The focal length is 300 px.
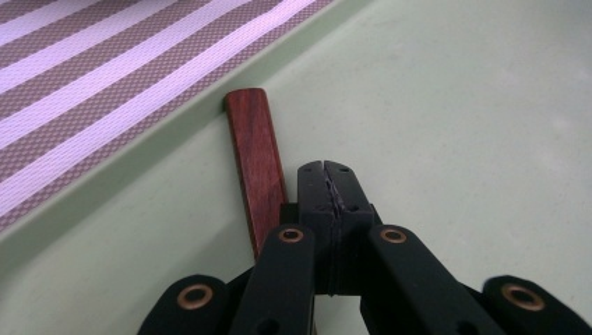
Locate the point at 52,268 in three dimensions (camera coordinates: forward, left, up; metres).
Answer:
(0.095, 0.077, -0.032)

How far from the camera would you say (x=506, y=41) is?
0.172 metres

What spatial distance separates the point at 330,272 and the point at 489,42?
0.168m

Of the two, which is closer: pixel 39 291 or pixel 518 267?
pixel 39 291

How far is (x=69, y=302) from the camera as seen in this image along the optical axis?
0.301ft

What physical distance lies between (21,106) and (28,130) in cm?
1.2

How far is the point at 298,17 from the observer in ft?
0.520

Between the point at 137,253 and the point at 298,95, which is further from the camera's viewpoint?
the point at 298,95

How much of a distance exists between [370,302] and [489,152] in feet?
0.344

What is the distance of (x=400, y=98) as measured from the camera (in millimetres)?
143

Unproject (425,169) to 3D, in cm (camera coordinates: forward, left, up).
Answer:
(12.9, -5.5, -0.1)

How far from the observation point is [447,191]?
4.96 inches

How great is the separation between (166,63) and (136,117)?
0.030 meters

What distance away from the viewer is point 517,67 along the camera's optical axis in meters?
0.164

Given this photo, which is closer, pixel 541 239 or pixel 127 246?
pixel 127 246

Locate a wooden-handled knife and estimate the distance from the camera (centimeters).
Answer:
(257, 157), 11.3 centimeters

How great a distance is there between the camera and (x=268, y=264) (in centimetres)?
5.9

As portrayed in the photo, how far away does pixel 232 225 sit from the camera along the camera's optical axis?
0.354 ft
